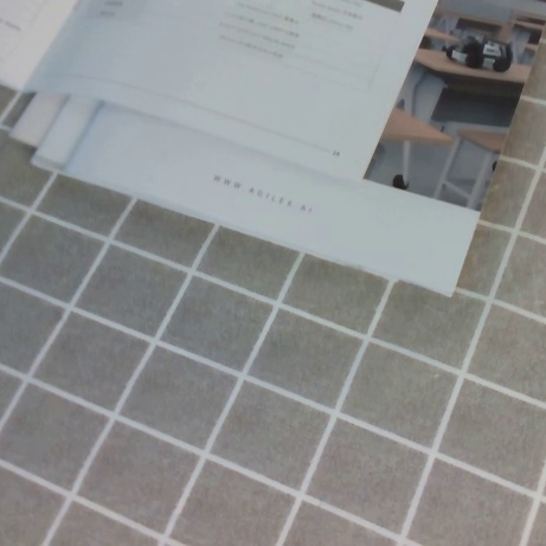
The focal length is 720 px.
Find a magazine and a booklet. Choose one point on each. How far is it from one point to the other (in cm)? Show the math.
Magazine: pixel (463, 109), depth ≈ 37.7 cm
Booklet: pixel (274, 197), depth ≈ 36.6 cm
Offset in the image plane ≈ 10.9 cm
Depth offset = 37.7 − 36.6 = 1.1 cm
Straight-line distance = √(offset in the image plane² + depth offset²) = √(10.9² + 1.1²) = 11.0 cm
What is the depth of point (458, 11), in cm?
40.0
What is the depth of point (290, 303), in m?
0.355
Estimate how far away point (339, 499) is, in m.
0.320
